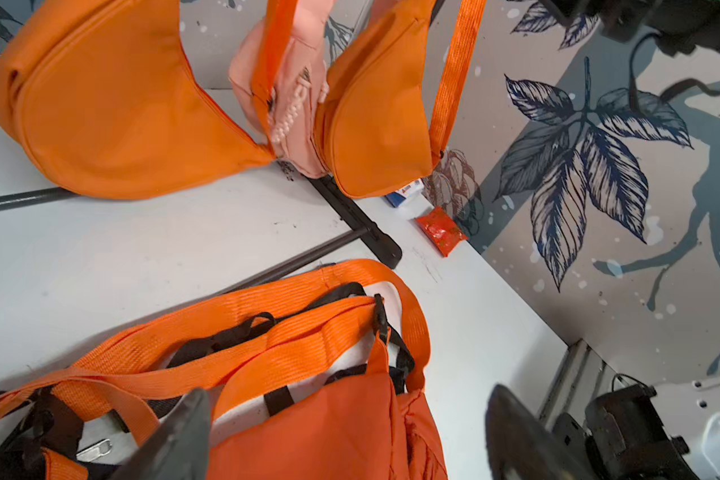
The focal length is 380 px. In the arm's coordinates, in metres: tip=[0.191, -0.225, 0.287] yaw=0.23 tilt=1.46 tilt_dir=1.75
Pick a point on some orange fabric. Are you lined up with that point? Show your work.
Orange fabric: pixel (108, 381)
Going straight down, the gripper lands: below the picture
Gap right in the picture ~ -0.078 m
Gap up in the picture ~ 0.098 m
Picture right, in the arm's axes = (cos(yaw), sin(yaw)) = (cos(0.23), sin(0.23)) = (0.974, 0.228)
Picture up, in the arm's axes = (-sin(yaw), cos(yaw)) = (-0.228, 0.974)
Move = gap right * picture right + gap up * picture up = -0.078 * (0.974, 0.228) + 0.098 * (-0.228, 0.974) = (-0.098, 0.078) m
New position = tip + move = (0.191, -0.225) + (-0.098, 0.078) = (0.093, -0.147) m
Length of the move = sqrt((-0.098)**2 + 0.078**2) = 0.125 m
Lined up (within 0.02 m)? 0.125 >= 0.02, so no
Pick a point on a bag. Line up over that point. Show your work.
Bag: pixel (338, 466)
Going straight down, the gripper lands: below the picture
Gap right in the picture ~ 0.108 m
Gap up in the picture ~ 0.090 m
Picture right, in the arm's axes = (cos(yaw), sin(yaw)) = (cos(0.23), sin(0.23)) = (0.974, 0.228)
Picture up, in the arm's axes = (-sin(yaw), cos(yaw)) = (-0.228, 0.974)
Move = gap right * picture right + gap up * picture up = 0.108 * (0.974, 0.228) + 0.090 * (-0.228, 0.974) = (0.085, 0.112) m
New position = tip + move = (0.191, -0.225) + (0.085, 0.112) = (0.276, -0.113) m
Length of the move = sqrt(0.085**2 + 0.112**2) = 0.141 m
Already lined up (within 0.02 m)? 0.141 >= 0.02, so no
